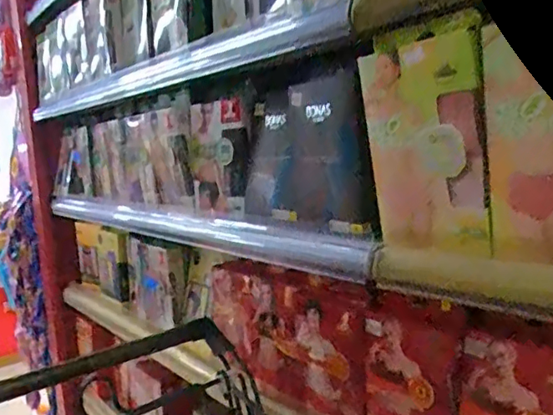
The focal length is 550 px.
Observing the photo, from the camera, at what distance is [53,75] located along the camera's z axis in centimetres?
176.0

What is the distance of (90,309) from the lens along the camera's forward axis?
1.481 m

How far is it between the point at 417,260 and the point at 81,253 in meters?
1.188

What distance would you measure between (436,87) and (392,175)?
0.340 feet

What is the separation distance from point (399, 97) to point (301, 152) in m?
0.212

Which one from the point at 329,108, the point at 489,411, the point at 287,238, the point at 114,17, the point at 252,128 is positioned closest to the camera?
the point at 489,411

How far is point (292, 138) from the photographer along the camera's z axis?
742 mm

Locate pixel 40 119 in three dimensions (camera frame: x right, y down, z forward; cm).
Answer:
(-64.8, -24.2, 152.3)

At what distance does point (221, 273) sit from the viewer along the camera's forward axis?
36.70 inches

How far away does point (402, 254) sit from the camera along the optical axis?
54.9 centimetres

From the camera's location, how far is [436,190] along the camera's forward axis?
0.505m

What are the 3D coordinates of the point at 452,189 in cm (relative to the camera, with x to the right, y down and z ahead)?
(15.6, -1.6, 49.3)

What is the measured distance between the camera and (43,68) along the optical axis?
1.739m

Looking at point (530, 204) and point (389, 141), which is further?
point (389, 141)

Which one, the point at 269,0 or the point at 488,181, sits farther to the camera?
the point at 269,0

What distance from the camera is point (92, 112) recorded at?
1.379 meters

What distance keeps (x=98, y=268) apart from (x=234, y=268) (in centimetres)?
65.8

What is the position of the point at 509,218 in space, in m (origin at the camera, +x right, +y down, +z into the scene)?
(0.190, 0.009, 0.451)

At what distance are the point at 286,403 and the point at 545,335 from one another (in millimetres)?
418

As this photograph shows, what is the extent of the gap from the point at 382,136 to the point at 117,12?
0.846 meters

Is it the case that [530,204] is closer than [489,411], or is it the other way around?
[530,204]

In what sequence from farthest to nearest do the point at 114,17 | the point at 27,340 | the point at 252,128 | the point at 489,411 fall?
1. the point at 27,340
2. the point at 114,17
3. the point at 252,128
4. the point at 489,411

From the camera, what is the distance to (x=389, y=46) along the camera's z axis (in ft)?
1.706
